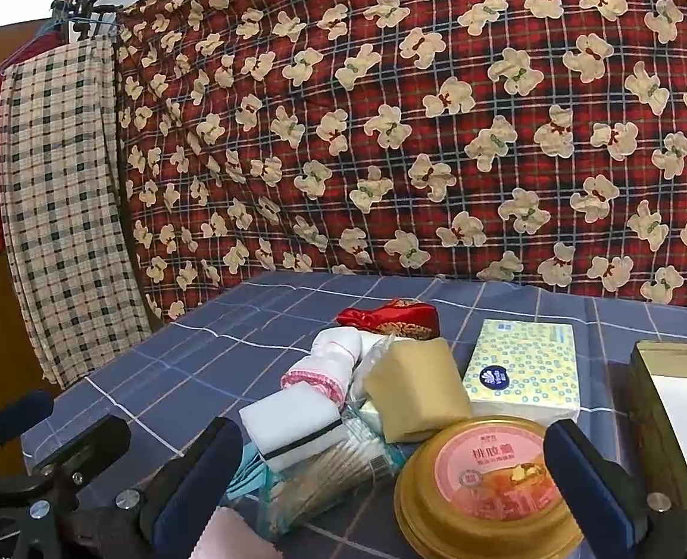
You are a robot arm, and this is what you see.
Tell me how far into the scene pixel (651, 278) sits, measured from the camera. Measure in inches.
about 16.4 in
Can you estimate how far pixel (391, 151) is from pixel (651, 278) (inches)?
about 17.9 in
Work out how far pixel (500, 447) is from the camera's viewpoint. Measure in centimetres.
about 18.5 cm
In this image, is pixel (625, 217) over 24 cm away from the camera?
yes
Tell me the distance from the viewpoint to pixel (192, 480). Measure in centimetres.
about 7.6 cm
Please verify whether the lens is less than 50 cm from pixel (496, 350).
yes
